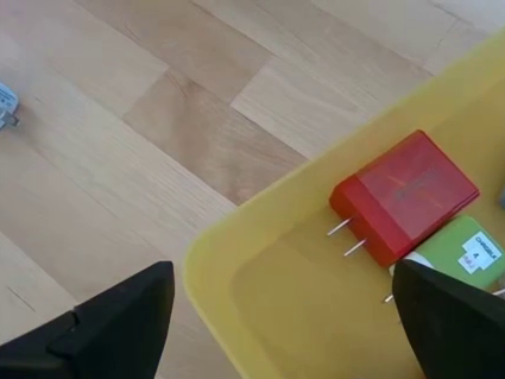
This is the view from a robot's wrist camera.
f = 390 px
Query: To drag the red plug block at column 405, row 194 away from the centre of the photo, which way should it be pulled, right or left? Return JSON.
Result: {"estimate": "right"}
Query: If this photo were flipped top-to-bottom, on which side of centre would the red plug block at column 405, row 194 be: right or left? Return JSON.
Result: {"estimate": "right"}
